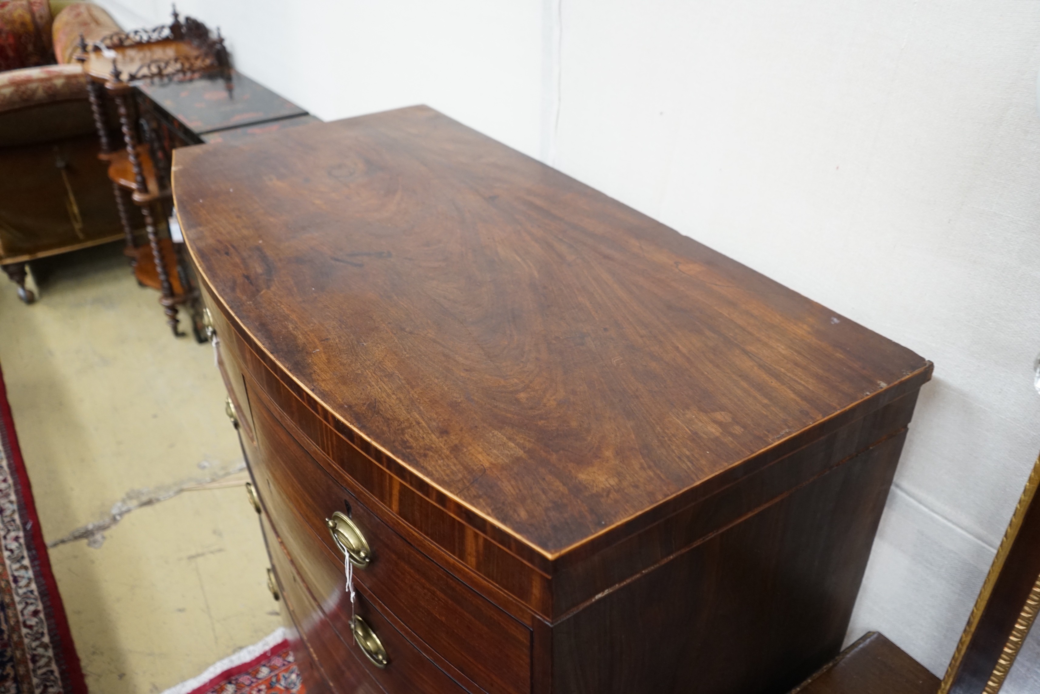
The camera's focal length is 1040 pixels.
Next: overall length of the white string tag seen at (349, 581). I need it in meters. Around 0.09 m long.
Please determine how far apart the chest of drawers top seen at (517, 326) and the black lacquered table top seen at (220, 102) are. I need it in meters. Estimated: 1.49 m.
